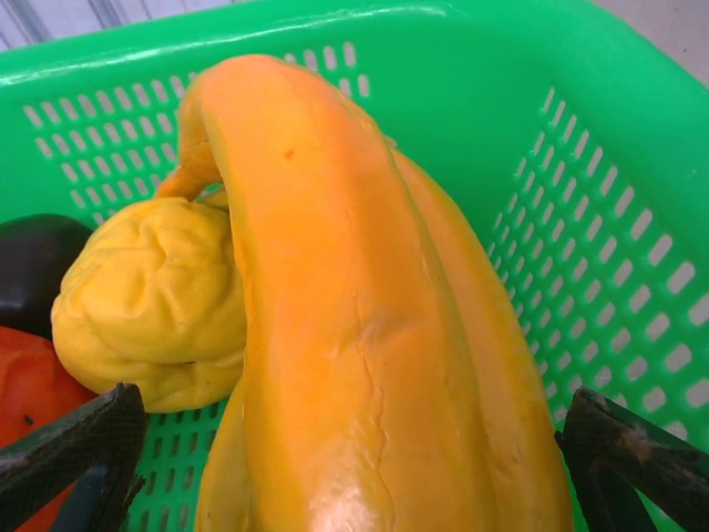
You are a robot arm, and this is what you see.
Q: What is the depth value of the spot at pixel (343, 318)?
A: It's roughly 6.2 centimetres from the lens.
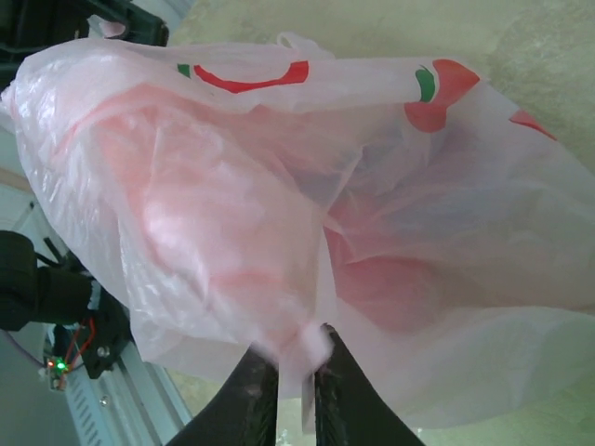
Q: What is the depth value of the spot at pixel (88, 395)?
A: It's roughly 40.5 centimetres from the lens.
